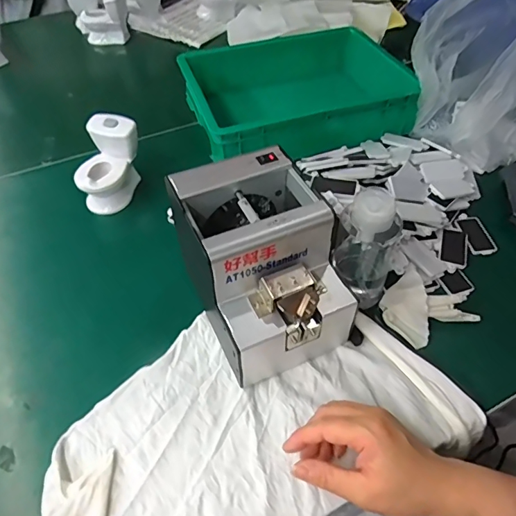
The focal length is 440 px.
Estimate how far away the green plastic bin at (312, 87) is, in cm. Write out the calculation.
Edge pixels: (194, 112), (417, 78)
Real span ≈ 37.5 cm
Span in pixels = sqrt((417 - 194)^2 + (112 - 78)^2) = 226 px
Distance = focal length * real span / span in pixels = 440 * 37.5 / 226 = 73.0 cm
